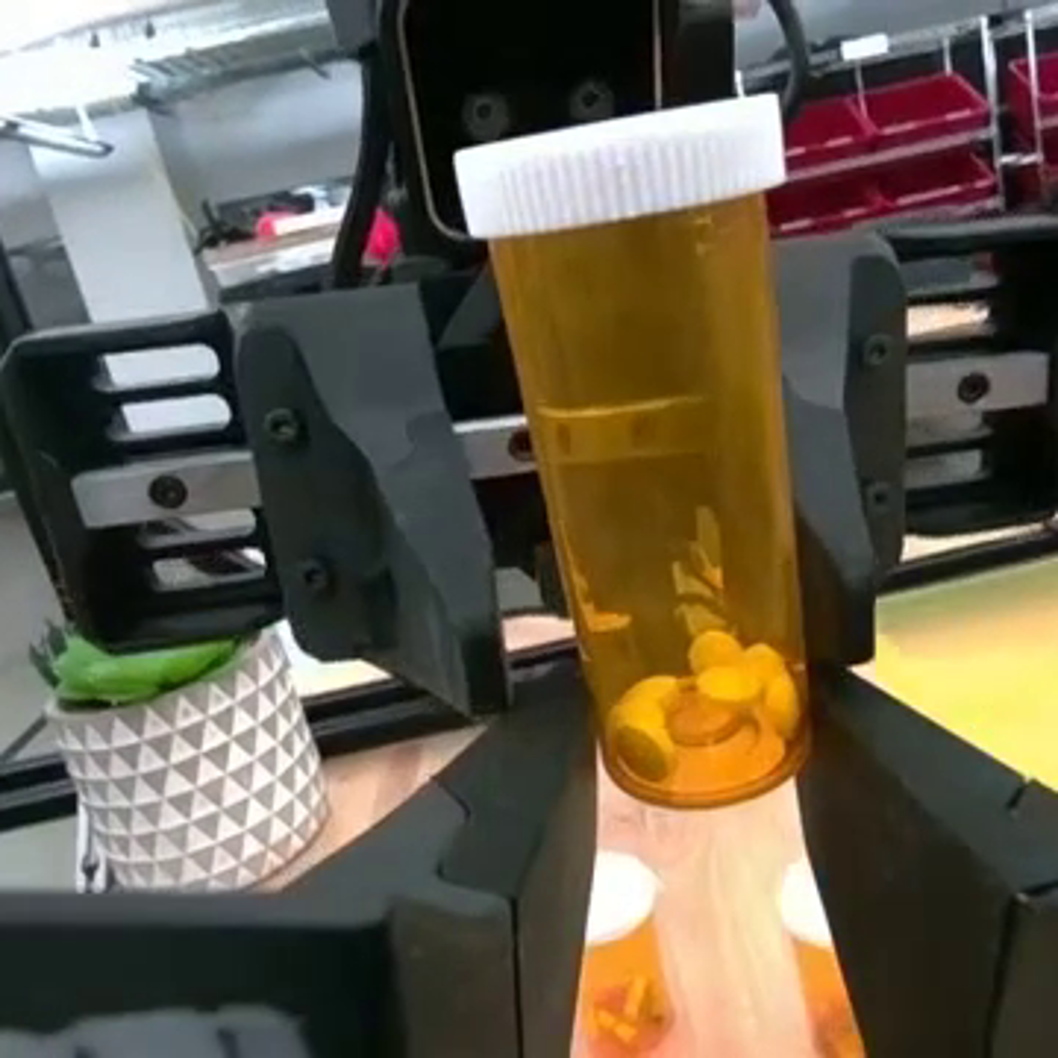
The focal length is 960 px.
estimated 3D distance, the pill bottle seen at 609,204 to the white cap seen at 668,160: 0.006 metres.
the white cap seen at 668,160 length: 0.026 metres.
